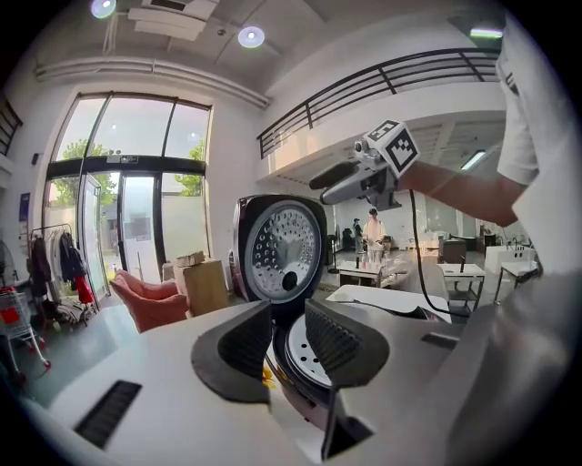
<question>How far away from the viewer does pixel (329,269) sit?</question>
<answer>approximately 14.0 ft</answer>
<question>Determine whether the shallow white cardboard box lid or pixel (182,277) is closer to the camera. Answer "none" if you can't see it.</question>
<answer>none</answer>
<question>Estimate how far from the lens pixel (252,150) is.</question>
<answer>approximately 10.7 ft</answer>
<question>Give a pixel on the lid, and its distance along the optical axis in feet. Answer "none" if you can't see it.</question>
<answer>(285,250), 1.0 ft</answer>
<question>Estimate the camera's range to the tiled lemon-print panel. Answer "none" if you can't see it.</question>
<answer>none</answer>
